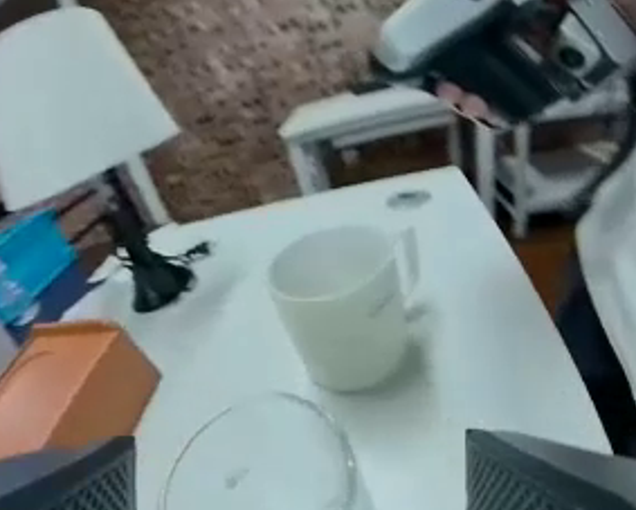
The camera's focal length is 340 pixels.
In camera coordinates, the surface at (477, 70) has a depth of 18cm.
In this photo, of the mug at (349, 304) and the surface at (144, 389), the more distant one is the surface at (144, 389).
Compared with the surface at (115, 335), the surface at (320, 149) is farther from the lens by 163cm.
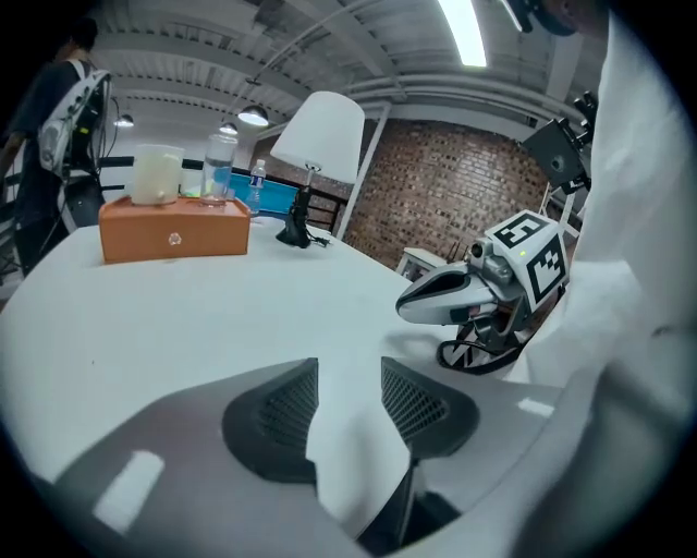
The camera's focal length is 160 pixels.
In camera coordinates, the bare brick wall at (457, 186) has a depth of 153cm.
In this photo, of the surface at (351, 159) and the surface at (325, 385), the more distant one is the surface at (351, 159).
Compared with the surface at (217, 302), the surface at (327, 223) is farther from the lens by 235cm.
